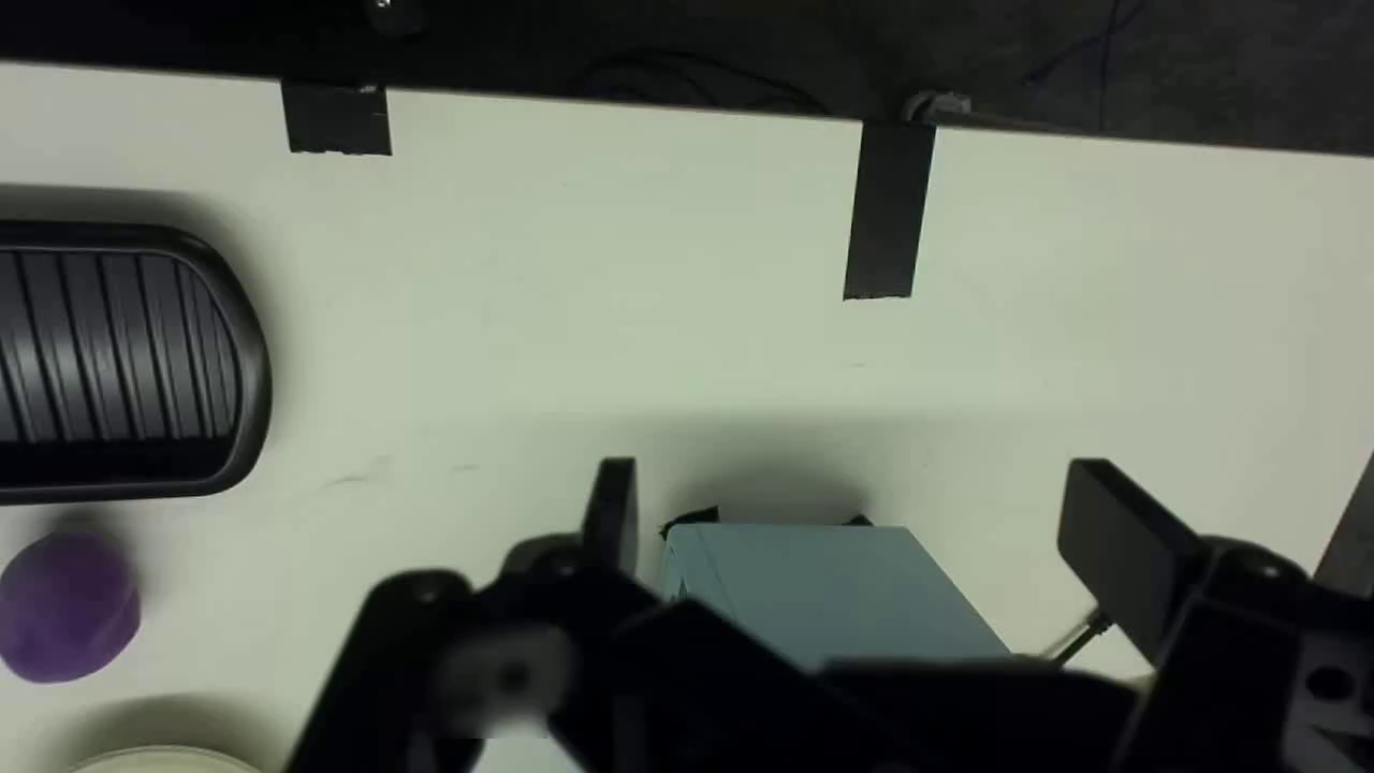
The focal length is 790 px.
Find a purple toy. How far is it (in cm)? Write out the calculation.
Location: (69, 592)
Opposite edges: (69, 531), (69, 680)
Size in pixels = 680 - 531 = 149 px
Physical size: about 8.0 cm
Depth = focal length * physical size / size in pixels = 790 * 8.0 / 149 = 42.4 cm
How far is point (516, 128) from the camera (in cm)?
42.4
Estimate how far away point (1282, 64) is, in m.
1.424
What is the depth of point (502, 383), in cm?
48.2
